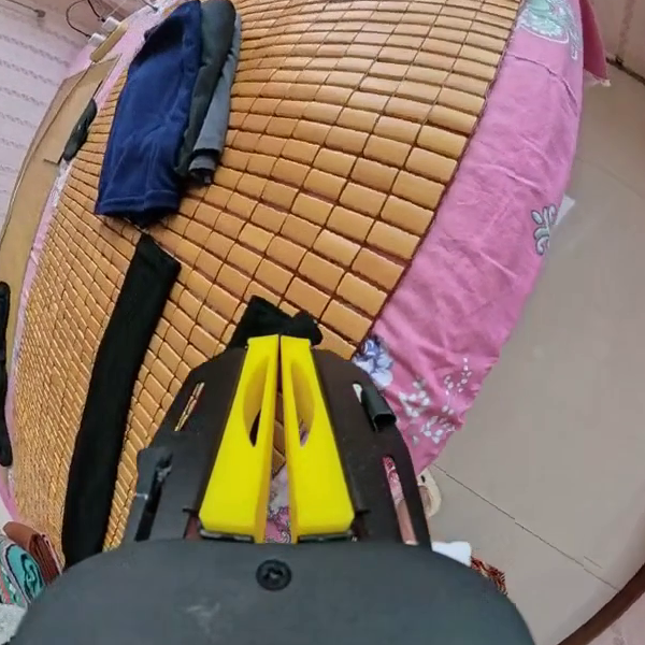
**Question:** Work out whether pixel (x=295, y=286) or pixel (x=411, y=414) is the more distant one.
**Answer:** pixel (x=295, y=286)

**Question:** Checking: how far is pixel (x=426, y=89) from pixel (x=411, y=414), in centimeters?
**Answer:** approximately 27.0 cm

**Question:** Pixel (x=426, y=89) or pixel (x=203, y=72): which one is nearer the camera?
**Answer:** pixel (x=426, y=89)

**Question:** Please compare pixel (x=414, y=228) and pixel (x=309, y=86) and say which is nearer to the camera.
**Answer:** pixel (x=414, y=228)

